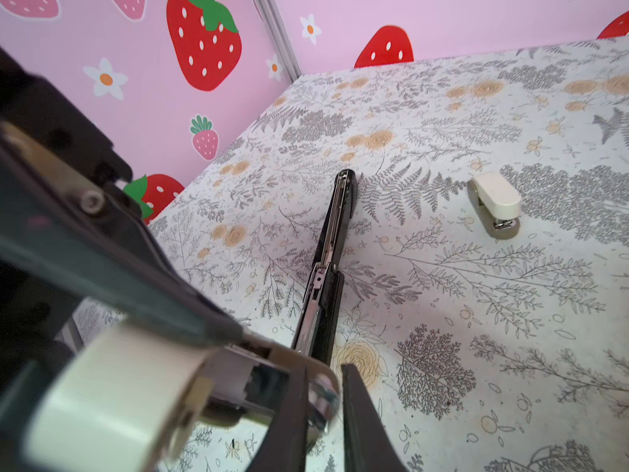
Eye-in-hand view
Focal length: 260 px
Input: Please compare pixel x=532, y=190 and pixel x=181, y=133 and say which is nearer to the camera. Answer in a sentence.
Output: Of pixel x=181, y=133 and pixel x=532, y=190, the one nearer the lens is pixel x=532, y=190.
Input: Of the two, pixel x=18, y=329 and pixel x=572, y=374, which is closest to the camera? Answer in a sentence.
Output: When pixel x=18, y=329 and pixel x=572, y=374 are compared by distance to the camera, the closer is pixel x=18, y=329.
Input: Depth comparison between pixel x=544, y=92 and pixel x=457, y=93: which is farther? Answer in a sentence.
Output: Comparing how far pixel x=544, y=92 and pixel x=457, y=93 are from the camera, the farther is pixel x=457, y=93.
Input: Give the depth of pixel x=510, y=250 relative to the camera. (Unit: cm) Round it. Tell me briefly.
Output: Pixel x=510, y=250 has a depth from the camera of 24 cm.
